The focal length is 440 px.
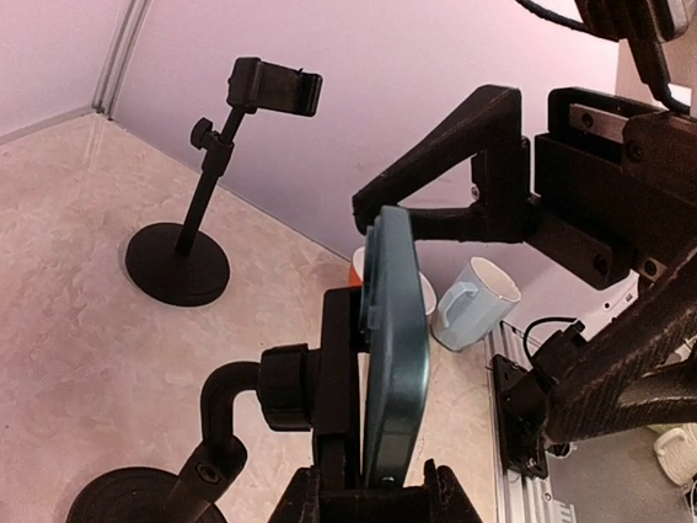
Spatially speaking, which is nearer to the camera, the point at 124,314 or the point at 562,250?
the point at 562,250

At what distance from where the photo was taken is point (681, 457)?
553 millimetres

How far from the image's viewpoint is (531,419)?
48.2cm

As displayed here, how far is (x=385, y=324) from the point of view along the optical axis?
7.5cm

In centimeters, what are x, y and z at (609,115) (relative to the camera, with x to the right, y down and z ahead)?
(9.1, -5.2, 12.7)

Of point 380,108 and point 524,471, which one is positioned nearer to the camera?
point 524,471

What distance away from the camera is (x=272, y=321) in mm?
443

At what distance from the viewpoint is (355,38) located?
1.778 feet

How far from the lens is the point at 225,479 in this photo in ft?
0.468

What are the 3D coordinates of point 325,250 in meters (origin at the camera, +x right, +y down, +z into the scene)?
(-0.032, -0.015, 0.604)

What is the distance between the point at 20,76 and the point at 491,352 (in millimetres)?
770

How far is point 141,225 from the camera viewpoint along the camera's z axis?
0.451 m

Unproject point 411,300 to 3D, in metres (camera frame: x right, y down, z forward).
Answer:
(0.011, 0.007, 0.077)

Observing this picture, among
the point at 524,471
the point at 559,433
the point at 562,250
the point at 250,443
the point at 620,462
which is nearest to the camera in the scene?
the point at 559,433

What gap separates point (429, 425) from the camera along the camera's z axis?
0.435 meters

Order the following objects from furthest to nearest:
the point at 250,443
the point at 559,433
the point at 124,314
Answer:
the point at 124,314 → the point at 250,443 → the point at 559,433

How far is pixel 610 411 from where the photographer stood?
0.218ft

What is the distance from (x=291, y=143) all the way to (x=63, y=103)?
37.6 cm

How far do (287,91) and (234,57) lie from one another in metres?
0.330

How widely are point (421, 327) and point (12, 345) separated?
0.340 m

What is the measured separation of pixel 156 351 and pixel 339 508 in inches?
12.34

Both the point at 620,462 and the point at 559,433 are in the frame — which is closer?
the point at 559,433

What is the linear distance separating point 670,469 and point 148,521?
0.809 meters
